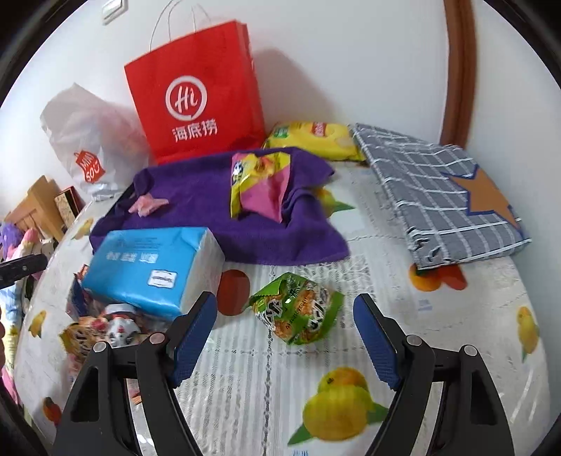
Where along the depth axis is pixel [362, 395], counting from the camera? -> 12.8 cm
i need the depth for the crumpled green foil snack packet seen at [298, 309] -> 14.9 cm
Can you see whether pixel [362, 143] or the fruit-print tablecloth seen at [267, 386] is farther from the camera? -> pixel [362, 143]
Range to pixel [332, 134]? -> 36.9 cm
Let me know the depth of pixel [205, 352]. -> 16.5 cm
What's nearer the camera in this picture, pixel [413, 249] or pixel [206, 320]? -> pixel [206, 320]
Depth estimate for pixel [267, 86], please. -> 37.4 cm
